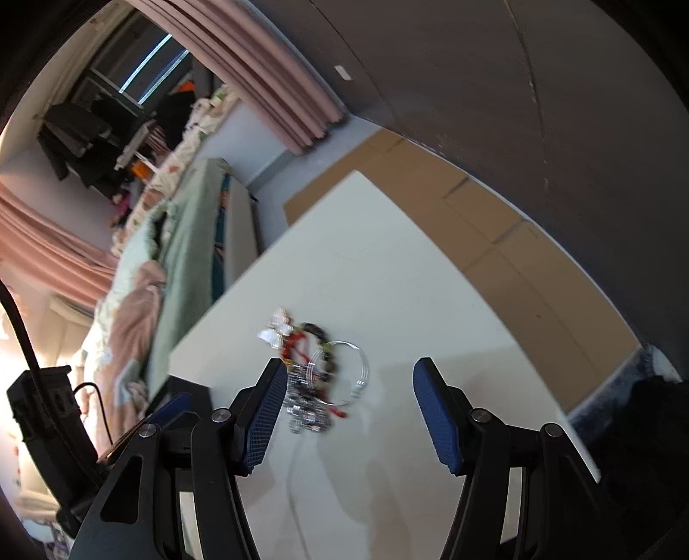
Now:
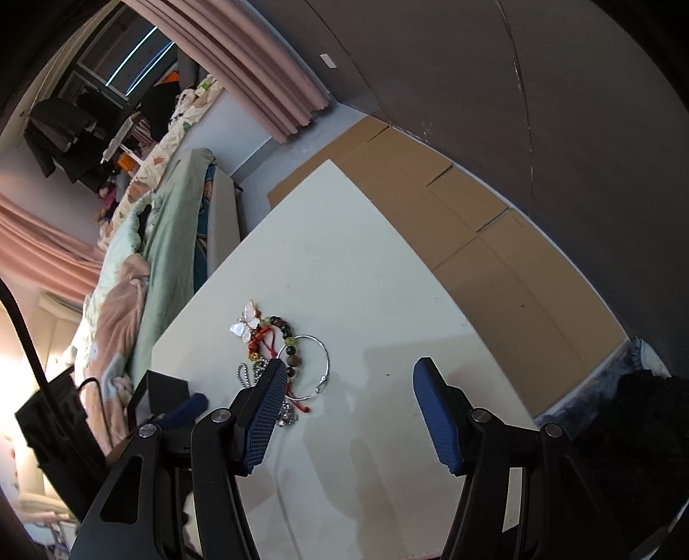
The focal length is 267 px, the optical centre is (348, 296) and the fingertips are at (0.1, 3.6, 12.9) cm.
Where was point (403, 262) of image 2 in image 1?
[438, 269]
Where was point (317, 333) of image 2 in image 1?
[352, 339]
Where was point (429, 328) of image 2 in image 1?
[467, 334]
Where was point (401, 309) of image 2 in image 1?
[439, 315]
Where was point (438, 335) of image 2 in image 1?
[477, 341]
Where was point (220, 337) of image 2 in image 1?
[247, 343]
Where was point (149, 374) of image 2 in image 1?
[172, 380]
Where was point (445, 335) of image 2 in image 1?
[485, 342]
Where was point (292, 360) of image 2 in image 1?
[329, 366]
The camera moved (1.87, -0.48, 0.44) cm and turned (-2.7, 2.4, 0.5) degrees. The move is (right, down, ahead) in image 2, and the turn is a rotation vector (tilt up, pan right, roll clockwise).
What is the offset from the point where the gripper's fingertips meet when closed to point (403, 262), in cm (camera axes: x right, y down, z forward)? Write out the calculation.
Same point in image 1: (438, 269)
Lens distortion: too large to triangulate
Estimated depth ≈ 17.8 cm
Right of the camera = (x - centre x) × depth / focal length = (403 - 348) × 17.8 / 267 = 3.7 cm
Down from the camera = (y - centre y) × depth / focal length = (262 - 296) × 17.8 / 267 = -2.3 cm
Offset = (right, down, depth) - fingertips = (3.7, -2.3, 17.8) - (0.1, 3.6, 12.9) = (3.6, -5.9, 4.9) cm
Would closing now pinch that exact spot? no
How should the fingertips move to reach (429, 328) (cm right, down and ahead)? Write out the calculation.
Same point in image 1: (467, 334)
Lens distortion: too large to triangulate
Estimated depth ≈ 15.2 cm
Right of the camera ≈ 4.8 cm
Down from the camera ≈ 1.9 cm
Offset = (right, down, depth) - fingertips = (4.8, 1.9, 15.2) - (0.1, 3.6, 12.9) = (4.7, -1.7, 2.3) cm
Would closing now pinch that exact spot? no
